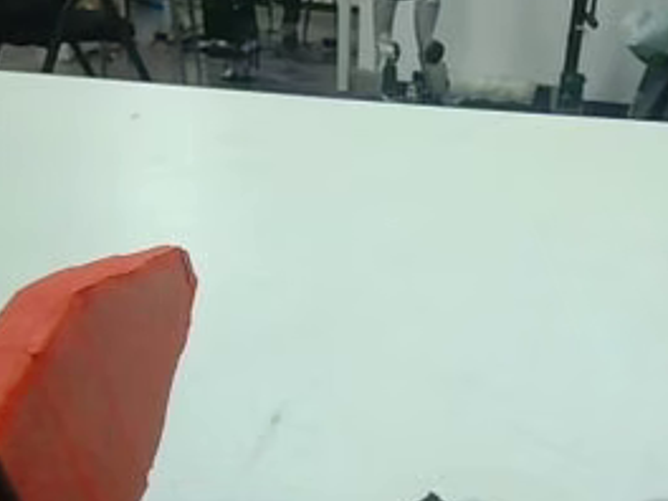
the surface at [651, 221] observed depth: 432 millimetres
the surface at [497, 236] observed depth: 412 millimetres
the surface at [664, 226] observed depth: 424 millimetres
the surface at [479, 294] observed depth: 352 millimetres
the surface at [537, 320] observed depth: 329 millimetres
the surface at [578, 494] observed depth: 226 millimetres
the surface at [46, 196] depth from viewpoint: 467 millimetres
